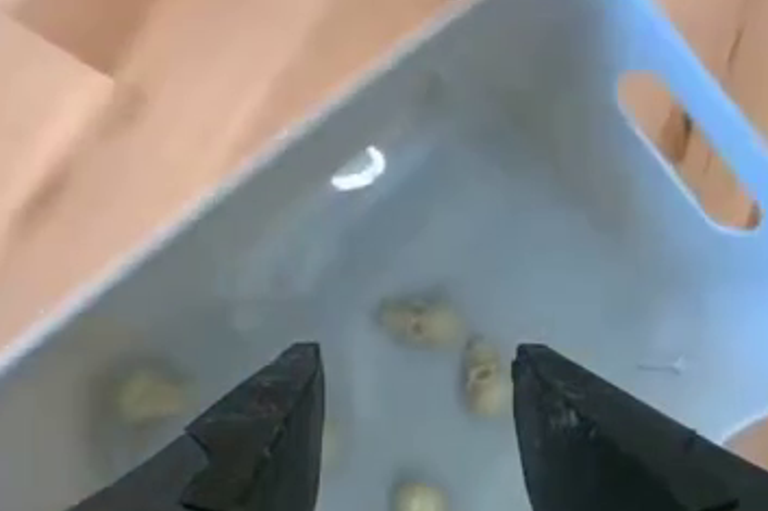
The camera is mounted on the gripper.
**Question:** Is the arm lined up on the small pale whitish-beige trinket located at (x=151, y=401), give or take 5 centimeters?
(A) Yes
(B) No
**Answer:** (B)

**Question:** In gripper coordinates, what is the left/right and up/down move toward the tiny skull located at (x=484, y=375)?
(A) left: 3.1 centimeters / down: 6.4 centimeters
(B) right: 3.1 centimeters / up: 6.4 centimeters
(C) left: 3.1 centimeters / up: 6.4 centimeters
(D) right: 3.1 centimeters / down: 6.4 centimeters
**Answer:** (D)

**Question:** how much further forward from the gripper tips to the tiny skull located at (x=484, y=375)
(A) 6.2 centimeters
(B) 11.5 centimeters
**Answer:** (B)

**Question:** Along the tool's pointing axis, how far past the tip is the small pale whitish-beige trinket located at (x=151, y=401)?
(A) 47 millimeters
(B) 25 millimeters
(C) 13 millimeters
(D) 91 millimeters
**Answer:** (D)

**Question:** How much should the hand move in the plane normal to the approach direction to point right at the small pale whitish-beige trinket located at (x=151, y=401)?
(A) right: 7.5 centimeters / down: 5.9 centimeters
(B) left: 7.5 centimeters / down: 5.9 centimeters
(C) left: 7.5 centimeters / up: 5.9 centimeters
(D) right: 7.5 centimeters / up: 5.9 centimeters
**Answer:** (B)

